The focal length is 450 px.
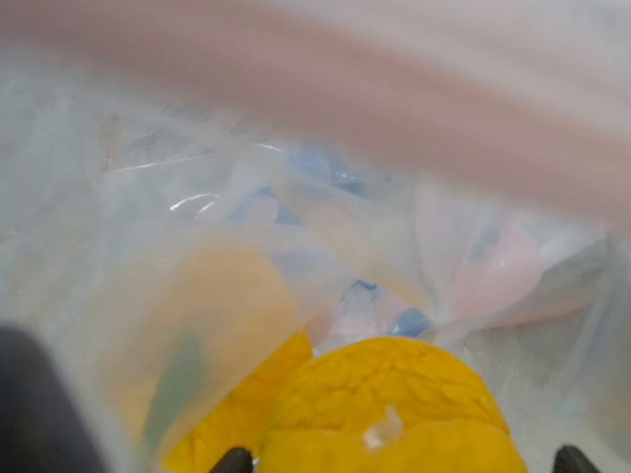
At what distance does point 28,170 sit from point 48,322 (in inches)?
4.83

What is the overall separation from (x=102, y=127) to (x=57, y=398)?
0.371 metres

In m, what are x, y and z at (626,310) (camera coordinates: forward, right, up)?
(0.226, 0.175, -0.040)

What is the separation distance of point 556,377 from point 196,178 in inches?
10.65

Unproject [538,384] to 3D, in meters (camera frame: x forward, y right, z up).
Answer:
(0.234, 0.124, -0.077)

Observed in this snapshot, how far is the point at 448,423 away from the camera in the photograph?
7.6 centimetres

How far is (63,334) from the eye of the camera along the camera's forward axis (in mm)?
352

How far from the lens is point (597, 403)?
0.726 feet

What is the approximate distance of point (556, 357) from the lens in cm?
23.4

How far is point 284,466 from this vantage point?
0.080 metres

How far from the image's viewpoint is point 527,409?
0.233 metres

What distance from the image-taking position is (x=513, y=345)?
244mm

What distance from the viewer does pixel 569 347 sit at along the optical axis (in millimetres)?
233
